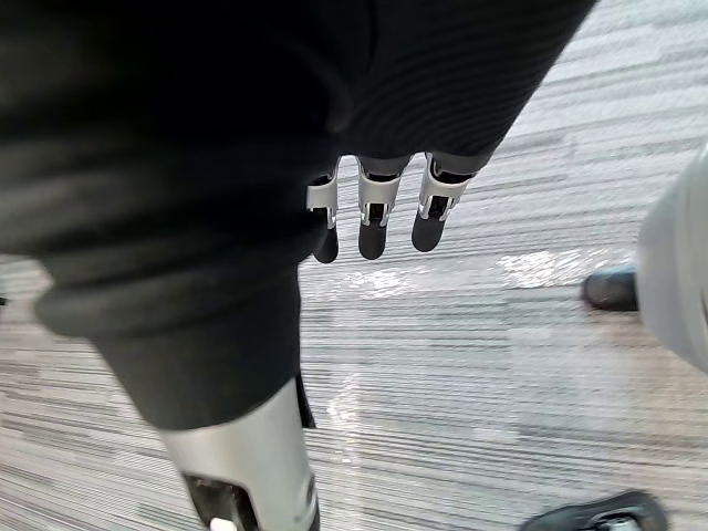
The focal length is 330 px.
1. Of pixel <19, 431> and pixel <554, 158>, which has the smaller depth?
Pixel <554, 158>.
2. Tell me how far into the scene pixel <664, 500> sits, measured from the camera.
0.420 m.
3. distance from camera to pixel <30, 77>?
0.039 m.
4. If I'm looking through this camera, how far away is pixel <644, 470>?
0.434 m.
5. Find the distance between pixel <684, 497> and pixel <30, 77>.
0.669 m.
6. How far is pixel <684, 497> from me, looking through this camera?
0.412 m.
